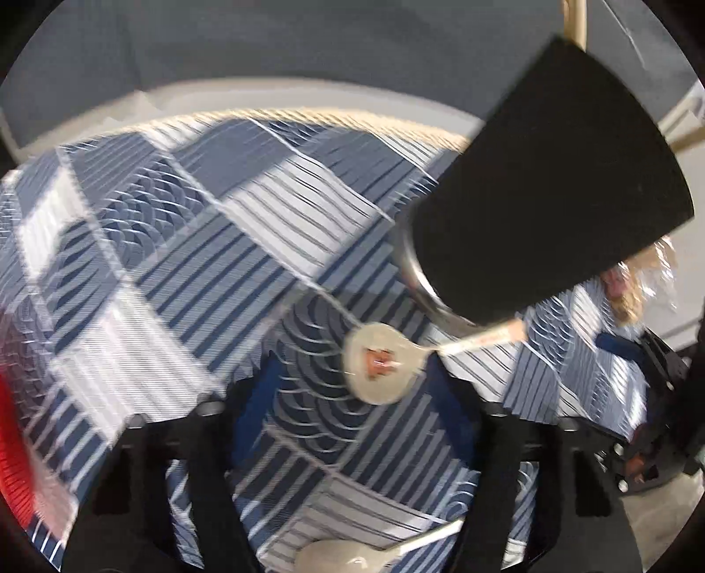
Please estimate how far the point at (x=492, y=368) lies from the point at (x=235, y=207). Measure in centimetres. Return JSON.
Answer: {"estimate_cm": 19.7}
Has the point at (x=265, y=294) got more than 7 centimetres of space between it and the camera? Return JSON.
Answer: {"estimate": true}
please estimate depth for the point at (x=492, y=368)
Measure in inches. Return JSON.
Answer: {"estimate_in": 6.4}
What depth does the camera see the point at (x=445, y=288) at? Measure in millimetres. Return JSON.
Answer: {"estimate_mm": 136}
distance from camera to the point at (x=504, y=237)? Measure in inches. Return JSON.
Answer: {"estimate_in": 3.8}
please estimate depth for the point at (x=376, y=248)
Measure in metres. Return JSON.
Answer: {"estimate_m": 0.168}
